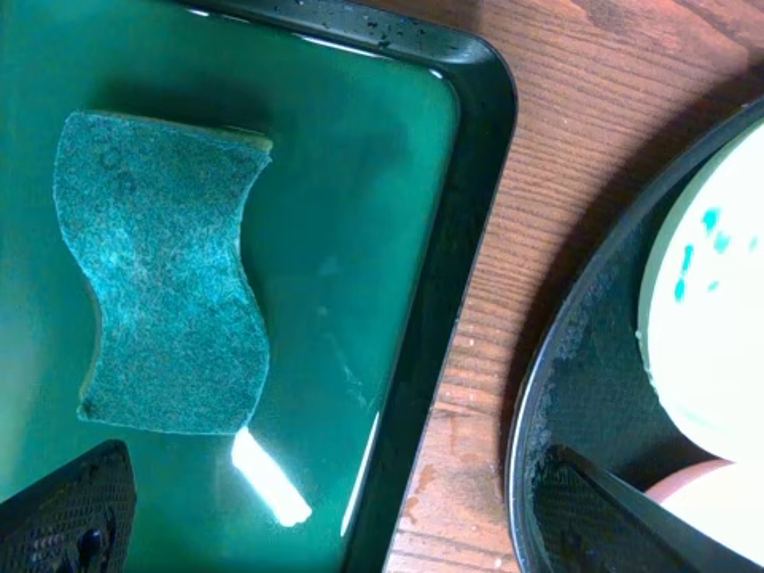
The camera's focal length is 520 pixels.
Relative to the gripper's current aim, how far over and up or down is the green tray at [374, 93]? Measure in meters. Number only. Count right and down as positive.
[0.016, -0.052]
What left/right and up/down correction puts the sponge at [156, 177] dead ahead of the jaws? Measure in meters. Number only. Count right and down as positive.
[-0.058, -0.030]
Looking down the gripper's axis, how far ahead of the tips is the sponge at [156, 177]? Measure in meters. Number only.
0.098
Ignoring left-right and up-down, how far ahead of the fingers along the gripper's axis is the green tray at [374, 93]? Measure in meters. Number only.
0.143
